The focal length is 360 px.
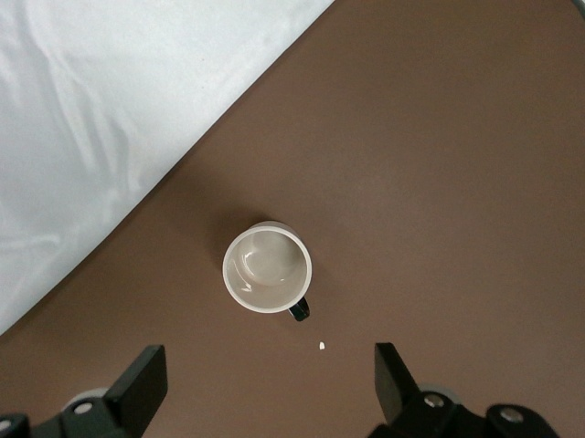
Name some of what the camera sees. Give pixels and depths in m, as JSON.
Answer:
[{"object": "white mug", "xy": [267, 268], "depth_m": 0.462}]

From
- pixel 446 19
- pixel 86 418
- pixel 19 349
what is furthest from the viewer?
pixel 19 349

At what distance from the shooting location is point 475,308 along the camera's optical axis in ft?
1.557

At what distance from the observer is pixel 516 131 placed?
44.9 centimetres

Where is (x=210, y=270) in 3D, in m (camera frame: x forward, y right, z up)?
(0.462, -0.110, -0.066)

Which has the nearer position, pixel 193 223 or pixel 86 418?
pixel 86 418

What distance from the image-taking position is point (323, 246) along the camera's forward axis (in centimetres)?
46.1

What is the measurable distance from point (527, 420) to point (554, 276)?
477 mm

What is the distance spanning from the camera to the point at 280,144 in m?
0.445

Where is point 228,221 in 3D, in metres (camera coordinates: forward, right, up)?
(0.455, -0.084, -0.001)

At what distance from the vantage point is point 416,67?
1.437 feet

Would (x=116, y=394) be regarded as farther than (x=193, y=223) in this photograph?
No

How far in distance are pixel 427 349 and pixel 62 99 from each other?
1.875 ft

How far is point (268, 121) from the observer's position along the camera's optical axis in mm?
442

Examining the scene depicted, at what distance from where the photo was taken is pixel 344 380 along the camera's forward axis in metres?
0.482

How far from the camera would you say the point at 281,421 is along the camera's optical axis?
487 millimetres

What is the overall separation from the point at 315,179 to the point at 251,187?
82 millimetres

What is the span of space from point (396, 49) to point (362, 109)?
0.084m
